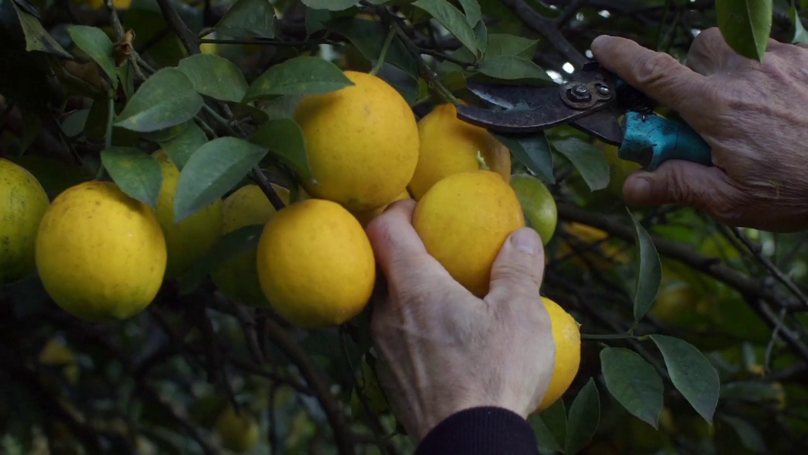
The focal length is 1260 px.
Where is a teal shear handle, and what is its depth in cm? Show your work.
Pixel: (660, 141)
Opposite edges: (623, 134), (709, 150)
Size in pixels = √((709 − 623)² + (150 − 134)²) = 87 px
Actual size ≈ 5.2 cm
Depth = focal length × actual size ÷ size in pixels = 1260 × 5.2 ÷ 87 = 75.3 cm
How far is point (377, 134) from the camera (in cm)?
63.5
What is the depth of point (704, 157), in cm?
76.1
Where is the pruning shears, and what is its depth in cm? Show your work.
Pixel: (591, 117)
Opposite edges: (469, 88), (709, 148)
Size in pixels = √((709 − 469)² + (148 − 88)²) = 247 px
Actual size ≈ 14.6 cm
Depth = focal length × actual size ÷ size in pixels = 1260 × 14.6 ÷ 247 = 74.5 cm
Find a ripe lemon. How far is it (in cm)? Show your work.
Pixel: (101, 253)
Opposite edges: (75, 186), (125, 317)
Size in pixels = √((125 − 75)² + (317 − 186)²) = 140 px
Actual size ≈ 6.7 cm
Depth = focal length × actual size ÷ size in pixels = 1260 × 6.7 ÷ 140 = 60.3 cm
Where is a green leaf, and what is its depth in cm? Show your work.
Pixel: (298, 78)
Opposite edges: (247, 89), (343, 72)
Size in pixels = √((343 − 247)² + (89 − 72)²) = 97 px
Actual size ≈ 4.8 cm
Depth = focal length × actual size ÷ size in pixels = 1260 × 4.8 ÷ 97 = 62.4 cm
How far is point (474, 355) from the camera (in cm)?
66.1
